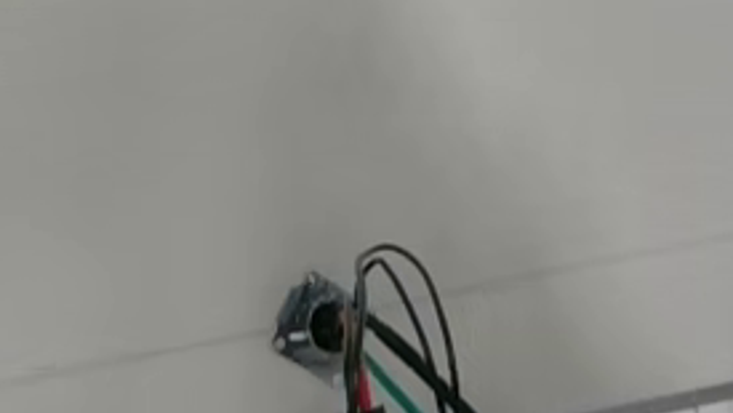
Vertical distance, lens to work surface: 38.8 cm
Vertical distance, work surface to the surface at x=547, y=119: 0.0 cm
